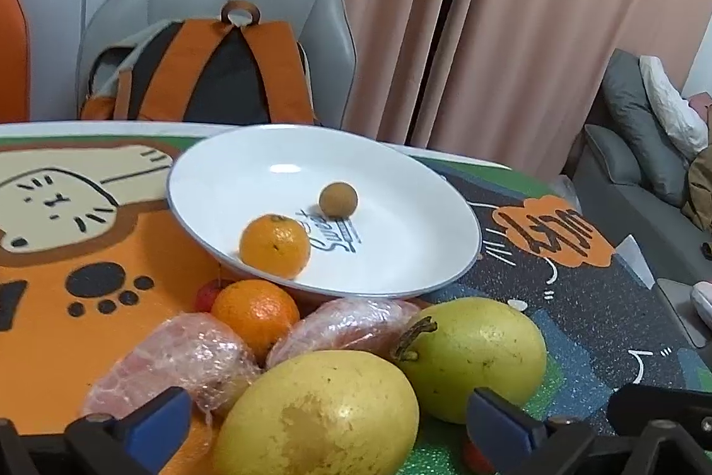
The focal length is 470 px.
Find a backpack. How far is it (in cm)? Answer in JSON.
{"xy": [221, 68], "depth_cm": 62.9}
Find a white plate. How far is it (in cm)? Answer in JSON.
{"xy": [455, 238], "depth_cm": 30.4}
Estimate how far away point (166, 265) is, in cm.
27.3
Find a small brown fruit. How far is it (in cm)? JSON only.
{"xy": [338, 199], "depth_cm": 32.4}
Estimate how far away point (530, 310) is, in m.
0.313
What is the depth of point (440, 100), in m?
1.556
